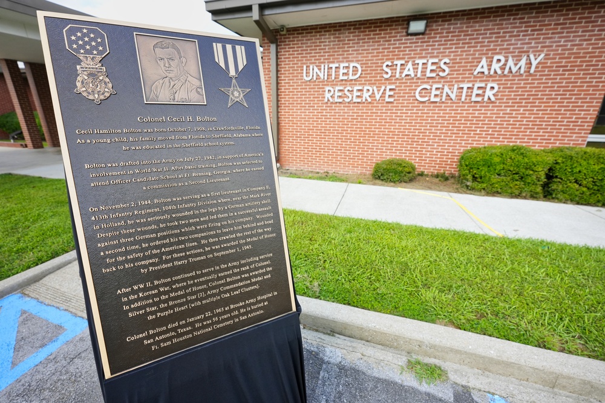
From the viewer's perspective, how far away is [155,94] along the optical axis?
125 centimetres

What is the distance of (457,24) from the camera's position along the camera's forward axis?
567 centimetres

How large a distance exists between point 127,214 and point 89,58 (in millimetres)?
664

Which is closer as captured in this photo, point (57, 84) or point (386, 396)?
point (57, 84)

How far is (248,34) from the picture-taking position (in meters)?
7.57

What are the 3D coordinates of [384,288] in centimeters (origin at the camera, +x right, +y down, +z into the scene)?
(77, 82, 259)

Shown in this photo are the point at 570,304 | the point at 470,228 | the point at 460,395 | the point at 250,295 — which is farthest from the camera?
the point at 470,228

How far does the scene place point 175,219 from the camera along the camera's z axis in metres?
1.28

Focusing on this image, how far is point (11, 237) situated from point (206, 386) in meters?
3.82

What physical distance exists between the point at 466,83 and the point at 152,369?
7021mm

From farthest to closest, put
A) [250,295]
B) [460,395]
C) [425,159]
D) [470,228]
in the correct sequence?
1. [425,159]
2. [470,228]
3. [460,395]
4. [250,295]

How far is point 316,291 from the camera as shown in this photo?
261 centimetres

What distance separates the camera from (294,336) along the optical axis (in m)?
1.61

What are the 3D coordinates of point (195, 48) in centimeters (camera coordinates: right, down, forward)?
(-52, -75, 134)

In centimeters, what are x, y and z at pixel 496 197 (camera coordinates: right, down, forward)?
(379, -7, 537)

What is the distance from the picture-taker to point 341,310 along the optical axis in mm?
2326

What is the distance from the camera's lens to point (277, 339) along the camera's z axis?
155cm

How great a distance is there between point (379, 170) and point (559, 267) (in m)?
4.01

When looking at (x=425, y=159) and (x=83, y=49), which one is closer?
(x=83, y=49)

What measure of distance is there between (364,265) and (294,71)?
18.7ft

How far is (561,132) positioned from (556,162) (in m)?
1.20

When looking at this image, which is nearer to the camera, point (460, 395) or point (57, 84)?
point (57, 84)

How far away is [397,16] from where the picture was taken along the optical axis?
5898mm
